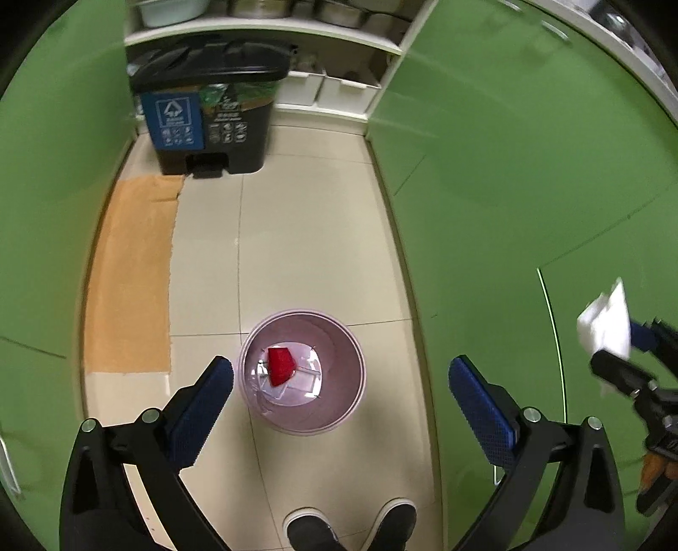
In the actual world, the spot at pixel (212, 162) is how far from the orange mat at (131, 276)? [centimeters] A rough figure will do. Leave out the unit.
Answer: 41
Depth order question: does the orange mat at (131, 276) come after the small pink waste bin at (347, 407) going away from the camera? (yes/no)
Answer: yes
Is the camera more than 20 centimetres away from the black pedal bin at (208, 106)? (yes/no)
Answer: yes
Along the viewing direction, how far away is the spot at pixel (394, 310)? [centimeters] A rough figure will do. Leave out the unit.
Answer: 72
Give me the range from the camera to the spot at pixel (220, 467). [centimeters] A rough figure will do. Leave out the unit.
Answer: 45
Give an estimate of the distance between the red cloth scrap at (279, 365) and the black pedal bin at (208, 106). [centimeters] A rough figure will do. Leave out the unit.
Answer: 63
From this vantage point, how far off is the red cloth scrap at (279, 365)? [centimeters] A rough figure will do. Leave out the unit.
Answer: 52
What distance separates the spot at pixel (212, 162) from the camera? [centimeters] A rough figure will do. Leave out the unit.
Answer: 66
